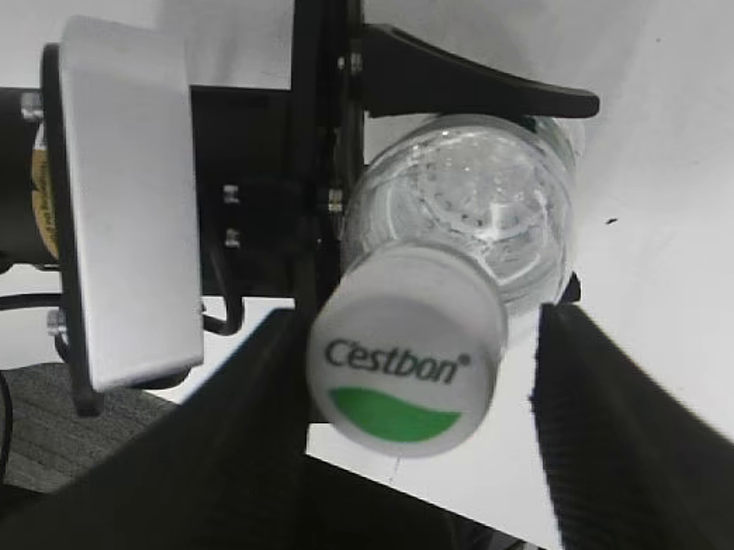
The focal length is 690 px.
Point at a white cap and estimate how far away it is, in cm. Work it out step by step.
Position in the image: (408, 336)
Opposite edges: (379, 450), (432, 245)
Apparent size = √((432 − 379)² + (450 − 245)²) = 212 px
True size ≈ 3.5 cm
Depth = focal length × true size / apparent size = 690 × 3.5 / 212 = 11.4 cm
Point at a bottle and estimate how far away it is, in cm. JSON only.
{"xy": [426, 312], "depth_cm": 10.6}
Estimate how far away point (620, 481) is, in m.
0.08
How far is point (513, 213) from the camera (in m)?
0.16
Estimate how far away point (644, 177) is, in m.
0.27
